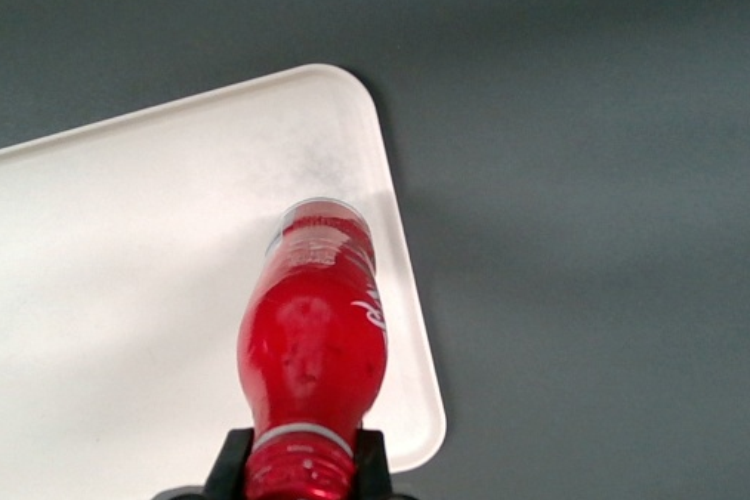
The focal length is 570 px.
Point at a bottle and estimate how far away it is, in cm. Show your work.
Position in the image: (311, 342)
Endpoints: (243, 388), (379, 388)
Size in the image = 379 - 243 = 136 px
Real size: about 4.0 cm
Distance = focal length * real size / size in the image = 570 * 4.0 / 136 = 16.8 cm
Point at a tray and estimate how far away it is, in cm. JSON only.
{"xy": [77, 311], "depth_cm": 37.8}
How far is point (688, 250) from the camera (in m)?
0.35
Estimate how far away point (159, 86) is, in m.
0.34
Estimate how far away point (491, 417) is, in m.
0.38
